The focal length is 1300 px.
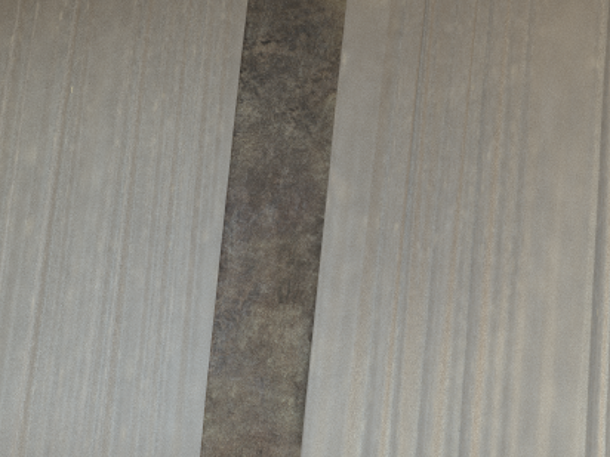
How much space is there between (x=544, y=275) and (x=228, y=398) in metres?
3.11

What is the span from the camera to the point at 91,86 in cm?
1286

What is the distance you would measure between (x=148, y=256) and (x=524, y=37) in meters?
4.18

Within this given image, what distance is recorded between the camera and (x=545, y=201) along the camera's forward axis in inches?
479

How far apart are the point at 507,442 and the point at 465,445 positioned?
0.38m

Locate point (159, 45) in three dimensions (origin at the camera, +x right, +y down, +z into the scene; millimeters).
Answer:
(-1371, -1721, 12979)

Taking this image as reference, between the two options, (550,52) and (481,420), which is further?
(550,52)

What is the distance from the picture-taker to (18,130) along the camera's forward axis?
12.8 m

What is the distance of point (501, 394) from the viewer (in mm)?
11584

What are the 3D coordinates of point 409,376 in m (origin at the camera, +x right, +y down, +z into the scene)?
(0.94, 1.33, 11.67)

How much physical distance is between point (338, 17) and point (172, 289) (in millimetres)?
3212

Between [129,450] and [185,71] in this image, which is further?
[185,71]

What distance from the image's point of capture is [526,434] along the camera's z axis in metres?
11.4

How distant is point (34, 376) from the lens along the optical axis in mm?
11923

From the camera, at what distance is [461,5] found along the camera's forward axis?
1292 cm

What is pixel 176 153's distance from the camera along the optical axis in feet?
41.3

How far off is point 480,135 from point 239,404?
3428 mm

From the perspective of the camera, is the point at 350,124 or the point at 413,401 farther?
the point at 350,124

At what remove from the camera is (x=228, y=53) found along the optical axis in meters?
12.9

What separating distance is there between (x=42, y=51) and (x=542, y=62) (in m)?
4.77

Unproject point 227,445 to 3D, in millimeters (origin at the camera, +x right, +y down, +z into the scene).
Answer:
(-706, 1965, 11730)
